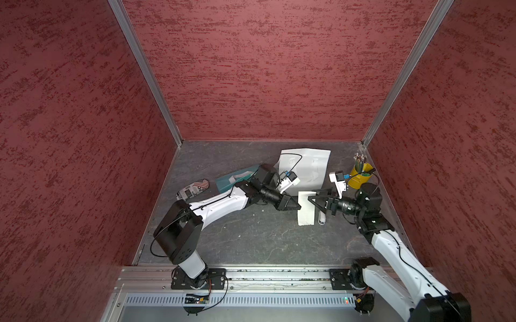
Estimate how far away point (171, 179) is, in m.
1.057
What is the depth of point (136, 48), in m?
0.820
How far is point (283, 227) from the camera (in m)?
0.891
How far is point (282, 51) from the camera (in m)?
0.840
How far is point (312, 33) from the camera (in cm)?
79.0
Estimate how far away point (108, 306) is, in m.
0.710
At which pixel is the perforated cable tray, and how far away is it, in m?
(130, 300), 0.715 m
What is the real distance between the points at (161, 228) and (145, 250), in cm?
49.2
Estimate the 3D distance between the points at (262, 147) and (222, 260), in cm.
64.9
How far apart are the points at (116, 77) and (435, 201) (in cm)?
132.5
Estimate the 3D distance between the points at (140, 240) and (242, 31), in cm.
101.2
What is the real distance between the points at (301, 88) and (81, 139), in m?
0.886
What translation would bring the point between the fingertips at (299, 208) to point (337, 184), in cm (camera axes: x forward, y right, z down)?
-7.4, 11.9, -9.9
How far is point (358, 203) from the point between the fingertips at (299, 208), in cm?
21.1
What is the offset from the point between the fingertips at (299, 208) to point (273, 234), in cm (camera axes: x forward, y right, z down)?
12.1, -9.5, 14.8
